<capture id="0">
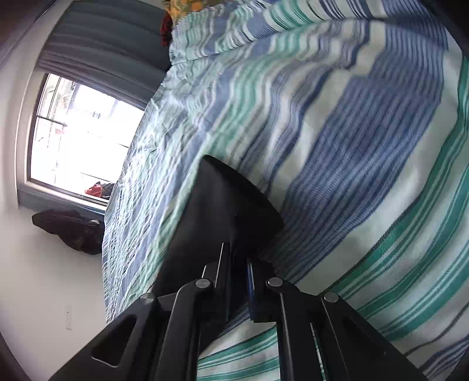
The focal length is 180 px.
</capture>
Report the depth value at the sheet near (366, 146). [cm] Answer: 7.0 cm
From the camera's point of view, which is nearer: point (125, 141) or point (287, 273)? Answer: point (287, 273)
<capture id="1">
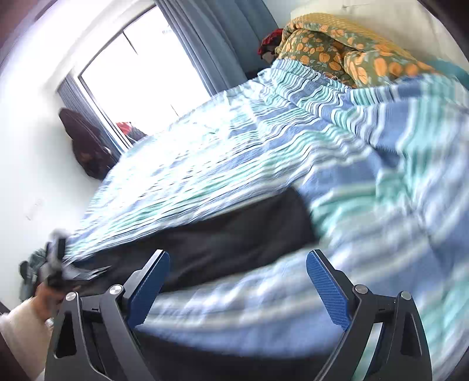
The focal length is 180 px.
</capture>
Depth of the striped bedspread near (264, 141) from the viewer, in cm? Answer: 48.0 cm
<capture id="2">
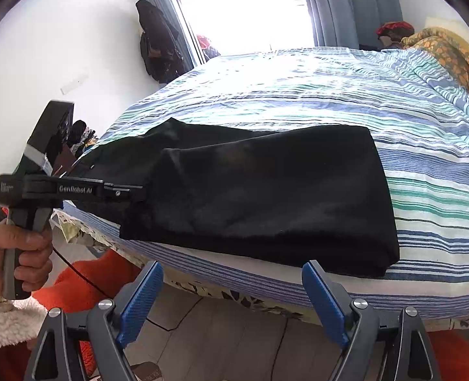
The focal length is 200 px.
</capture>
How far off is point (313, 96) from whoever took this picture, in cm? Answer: 42.0 cm
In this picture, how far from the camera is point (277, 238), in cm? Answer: 15.9 cm
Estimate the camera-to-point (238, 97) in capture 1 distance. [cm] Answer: 101.1 cm
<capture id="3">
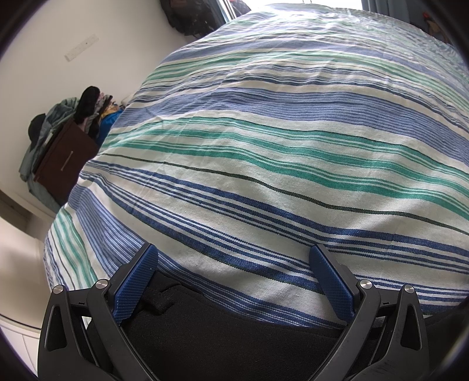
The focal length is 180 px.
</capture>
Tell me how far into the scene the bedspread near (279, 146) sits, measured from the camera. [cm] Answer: 13.4 cm
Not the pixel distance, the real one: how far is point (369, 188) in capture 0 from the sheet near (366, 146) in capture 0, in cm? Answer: 2.1 cm
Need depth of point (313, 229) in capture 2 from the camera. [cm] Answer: 15.1 cm
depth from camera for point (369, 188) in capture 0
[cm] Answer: 7.0 cm
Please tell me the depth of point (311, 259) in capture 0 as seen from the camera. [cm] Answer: 9.7 cm
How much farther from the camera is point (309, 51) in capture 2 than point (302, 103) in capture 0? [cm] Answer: 104.5 cm
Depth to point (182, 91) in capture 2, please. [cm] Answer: 78.9 cm
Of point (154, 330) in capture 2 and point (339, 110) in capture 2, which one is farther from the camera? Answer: point (154, 330) in capture 2
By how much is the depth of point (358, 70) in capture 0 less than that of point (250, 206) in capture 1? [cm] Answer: 24.9 cm
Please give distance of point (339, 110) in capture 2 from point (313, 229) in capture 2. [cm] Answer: 32.5 cm
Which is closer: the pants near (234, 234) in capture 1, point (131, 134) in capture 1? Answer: the pants near (234, 234) in capture 1
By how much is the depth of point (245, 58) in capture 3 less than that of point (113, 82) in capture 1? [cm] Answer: 172.6 cm
